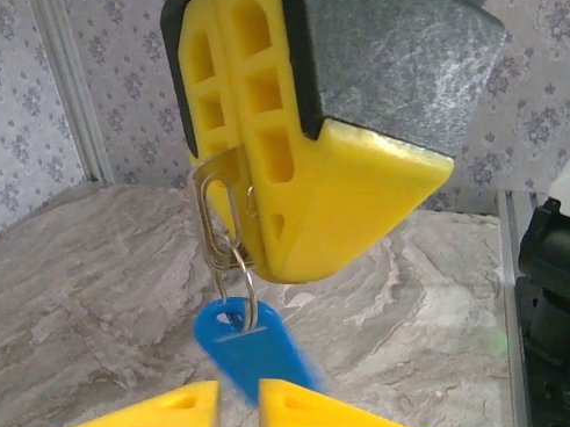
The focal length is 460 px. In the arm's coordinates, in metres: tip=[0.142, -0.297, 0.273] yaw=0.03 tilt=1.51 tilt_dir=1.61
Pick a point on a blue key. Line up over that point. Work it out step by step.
Blue key: pixel (254, 352)
Where the gripper would land: below the picture
Error right in the picture ≈ 0.003 m
Error up in the picture ≈ 0.016 m
Picture right, in the arm's axes = (cos(yaw), sin(yaw)) = (cos(0.03), sin(0.03)) = (1.000, 0.030)
Picture up, in the arm's axes = (-sin(yaw), cos(yaw)) = (-0.030, 1.000)
Move = error right · picture right + error up · picture up = 0.003 · (1.000, 0.030) + 0.016 · (-0.030, 1.000) = (0.003, 0.016) m
Goal = tip + move = (0.142, -0.297) + (0.003, 0.016) = (0.145, -0.281) m
Distance to move = √(0.003² + 0.016²) = 0.016 m
Lined up before moving (within 0.02 m)? 0.016 < 0.02, so yes
